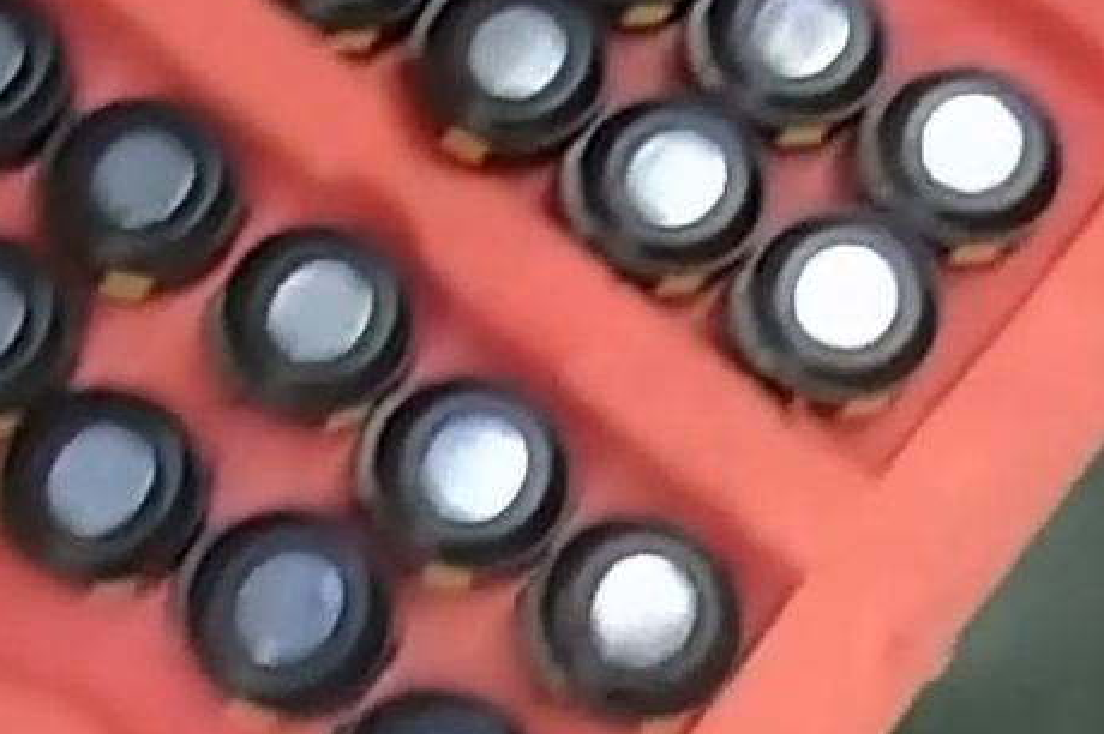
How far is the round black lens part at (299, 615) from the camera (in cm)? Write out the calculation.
Opposite edges: (184, 615), (390, 615)
Real span ≈ 2.9 cm
Span in the image = 390 − 184 = 206 px
Focal length ≈ 1820 px
Distance = focal length × real span ÷ span in the image = 1820 × 2.9 ÷ 206 = 25.6 cm
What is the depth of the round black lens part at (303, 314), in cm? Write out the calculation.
Opposite edges: (314, 227), (314, 423)
Real span ≈ 2.9 cm
Span in the image = 423 − 227 = 196 px
Distance = focal length × real span ÷ span in the image = 1820 × 2.9 ÷ 196 = 26.9 cm
